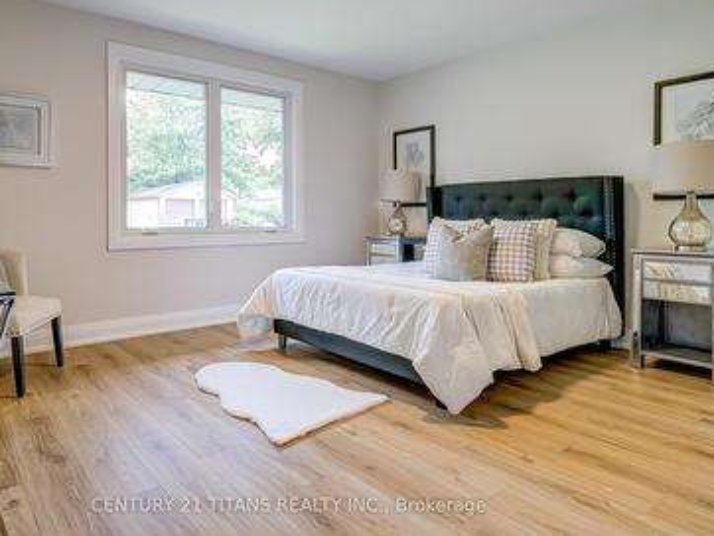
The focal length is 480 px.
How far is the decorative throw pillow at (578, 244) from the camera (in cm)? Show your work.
Edge pixels: (552, 240), (606, 248)
True span ≈ 37.0 cm
Apparent span = √((606 − 552)² + (248 − 240)²) = 55 px
Distance from the camera = focal length × true span / apparent span = 480 × 37.0 / 55 = 322.9 cm
